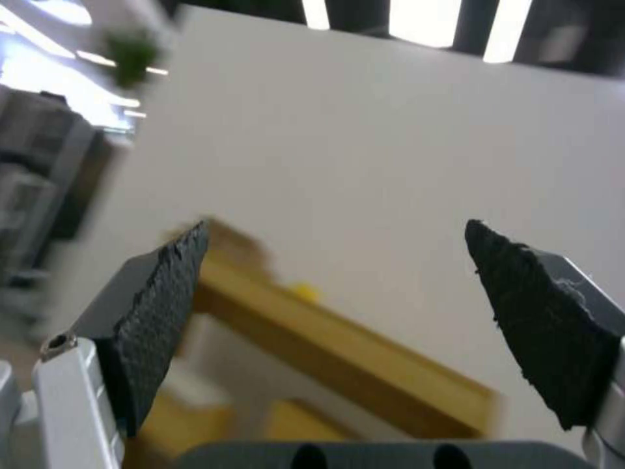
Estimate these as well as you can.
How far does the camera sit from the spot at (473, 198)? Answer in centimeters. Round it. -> 158 centimeters
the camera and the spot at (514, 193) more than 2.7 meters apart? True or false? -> false
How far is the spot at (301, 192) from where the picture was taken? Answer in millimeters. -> 1814 millimeters
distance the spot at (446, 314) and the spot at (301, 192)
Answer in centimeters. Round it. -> 89 centimeters
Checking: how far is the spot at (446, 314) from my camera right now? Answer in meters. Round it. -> 1.48 meters
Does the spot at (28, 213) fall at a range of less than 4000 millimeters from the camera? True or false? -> true
